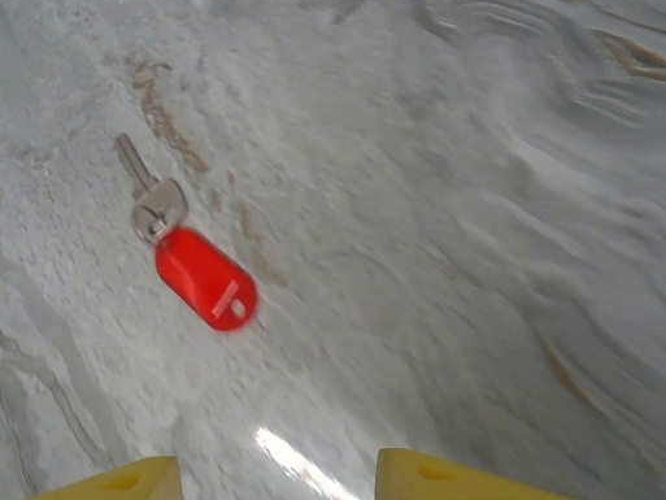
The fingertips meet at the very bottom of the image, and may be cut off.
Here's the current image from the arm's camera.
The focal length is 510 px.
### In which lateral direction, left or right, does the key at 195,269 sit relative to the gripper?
Left.

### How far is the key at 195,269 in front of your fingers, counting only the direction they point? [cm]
About 9.9 cm.

